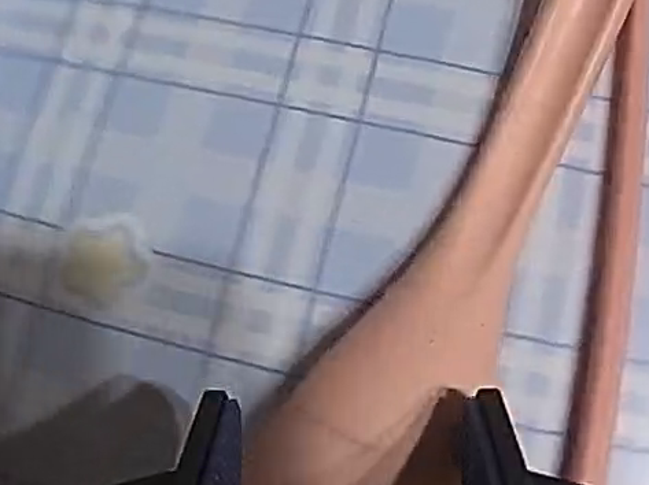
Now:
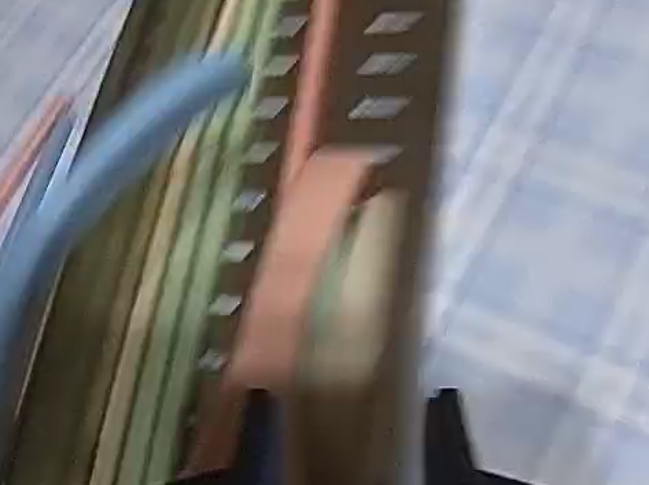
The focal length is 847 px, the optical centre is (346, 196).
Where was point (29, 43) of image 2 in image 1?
out of view
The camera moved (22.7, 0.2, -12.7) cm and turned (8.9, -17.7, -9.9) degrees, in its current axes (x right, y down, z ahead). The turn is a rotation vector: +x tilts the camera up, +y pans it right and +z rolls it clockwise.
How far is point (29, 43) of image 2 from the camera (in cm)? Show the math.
In image 1: out of view, so can't triangulate
Depth ≈ 30.8 cm
